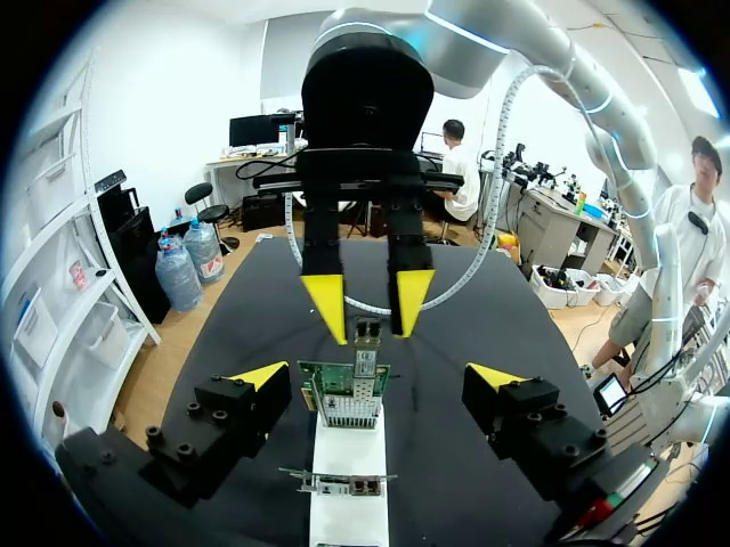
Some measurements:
Prompt: If you stretched a string from the spot at x=524, y=198 straight to the spot at x=240, y=109, how long would it be? Reply in plain English.
Response: It's about 341 centimeters.

Prompt: Can you tell how far the spot at x=240, y=109 is from the camera? Reply in plain English.
Response: The spot at x=240, y=109 sits about 215 centimeters away.

Prompt: Is the distance from the camera to the spot at x=524, y=198 smaller than the distance from the camera to the spot at x=525, y=417? (Y/N)
Response: N

Prompt: how far between the spot at x=553, y=299 and the spot at x=349, y=452
Reply in plain English.
Response: Estimated: 191 centimeters.

Prompt: Is the spot at x=561, y=354 at less than 80 centimeters from the camera? (Y/N)
Response: Y

Prompt: Farther one, the spot at x=349, y=452 or the spot at x=541, y=394? Reply in plain English.
Response: The spot at x=349, y=452 is the more distant one.

Prompt: How far does the camera sit from the spot at x=553, y=299? Reply in plain English.
Response: It's roughly 149 centimeters from the lens.

Prompt: what's the real distance the spot at x=541, y=394 to the spot at x=525, y=417
Reply in plain English.
Response: 1 centimeter or so.

